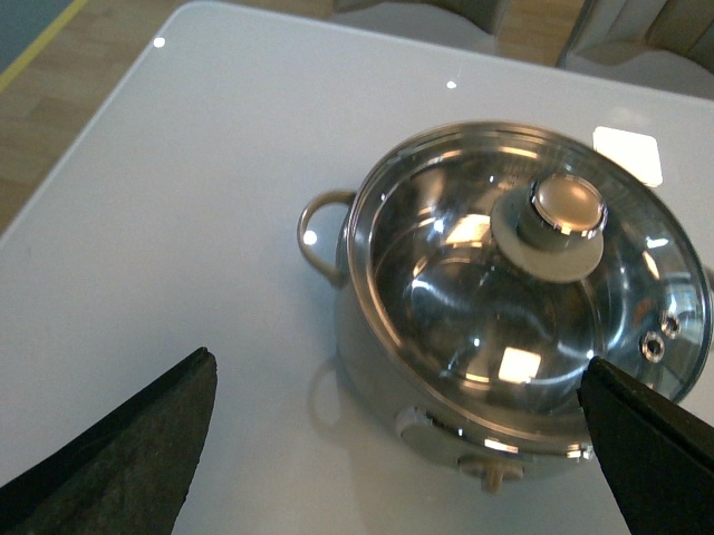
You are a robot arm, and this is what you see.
To be in line with the pot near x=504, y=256, the fingertips should slide 8 cm right.
The distance from the camera to the pot is 27 cm.
